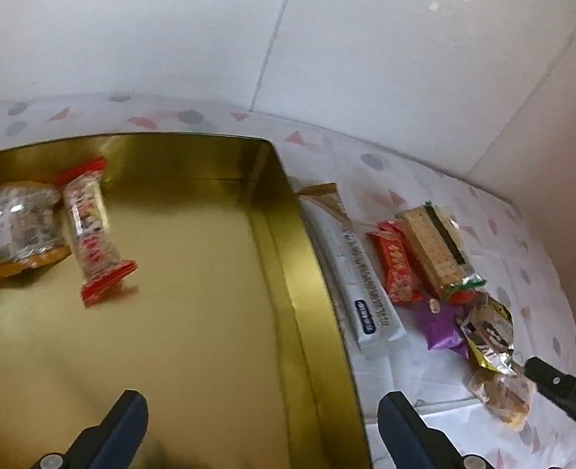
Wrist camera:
I want to know how far point 441,94 is from the camera. Answer in a sentence. From the viewpoint of this photo, point 441,94 is 0.390m away.
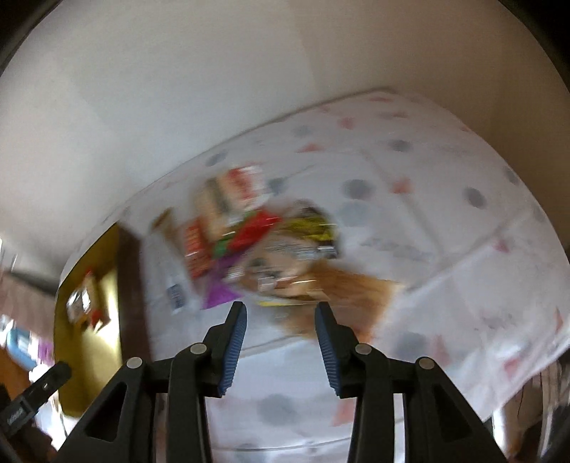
I want to know how far point 216,323 is from the camera. Answer in a sentence. From the viewpoint of this photo, point 216,323 is 0.202m away.
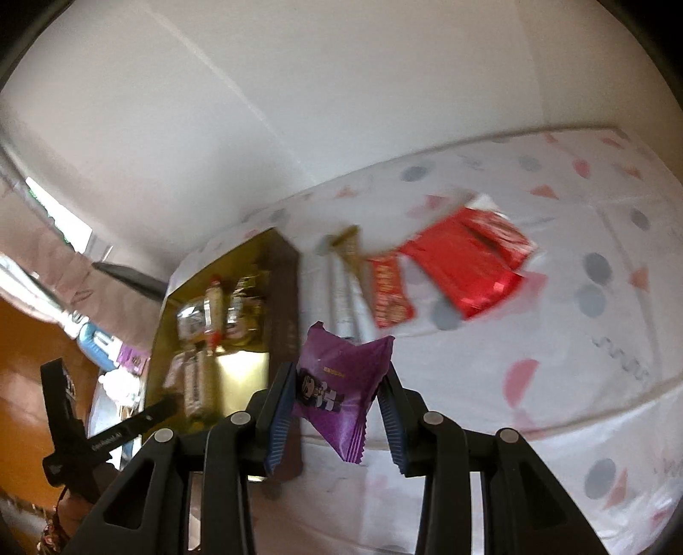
I want to know how far point 275,296 is from the camera. Answer in a sentence. From the viewpoint of this photo, point 275,296 is 0.245m away.
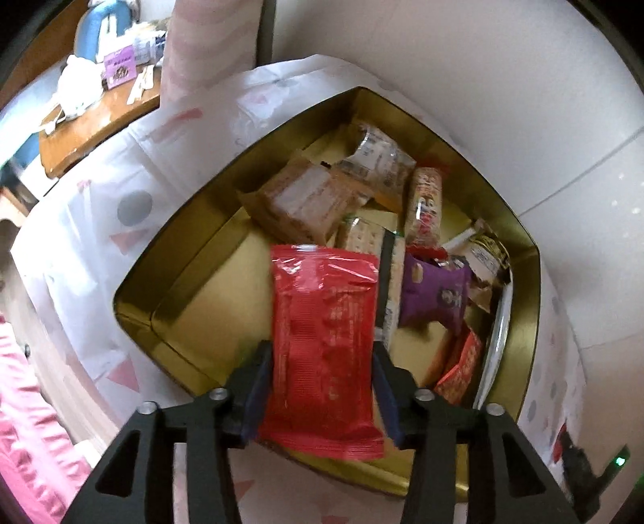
I want to know how far point 261,201 is from the camera. Answer in a sentence. From the viewpoint of this photo, point 261,201 is 0.149m away.
